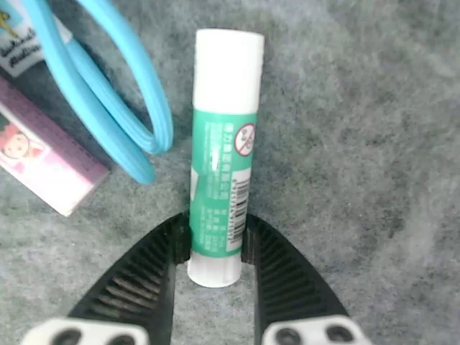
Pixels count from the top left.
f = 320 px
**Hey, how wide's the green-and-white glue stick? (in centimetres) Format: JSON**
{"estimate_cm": 2.0}

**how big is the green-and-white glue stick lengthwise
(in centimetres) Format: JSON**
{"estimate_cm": 8.6}

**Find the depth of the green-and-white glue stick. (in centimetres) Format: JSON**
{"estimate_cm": 10.5}

